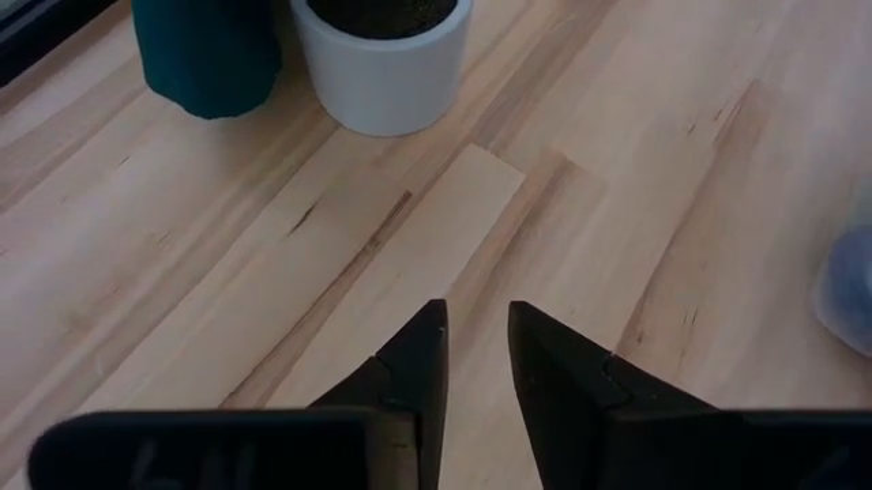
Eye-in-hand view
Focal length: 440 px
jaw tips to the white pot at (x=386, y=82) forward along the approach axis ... 14 centimeters.
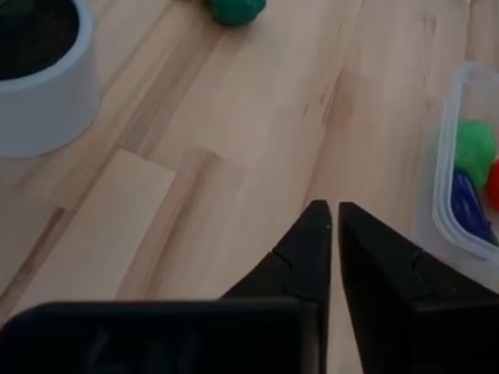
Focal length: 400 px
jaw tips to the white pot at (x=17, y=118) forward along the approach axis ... 11 centimeters.
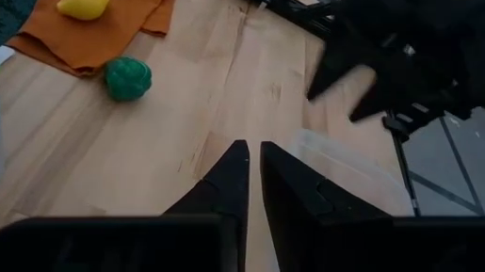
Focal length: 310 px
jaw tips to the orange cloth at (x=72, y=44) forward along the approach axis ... 27 centimeters.
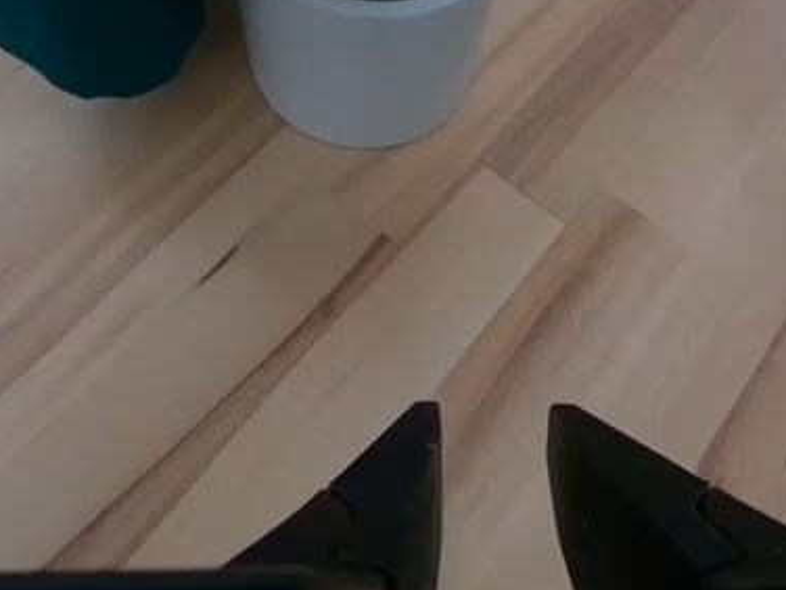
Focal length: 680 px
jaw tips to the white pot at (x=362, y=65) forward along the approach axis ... 15 centimeters.
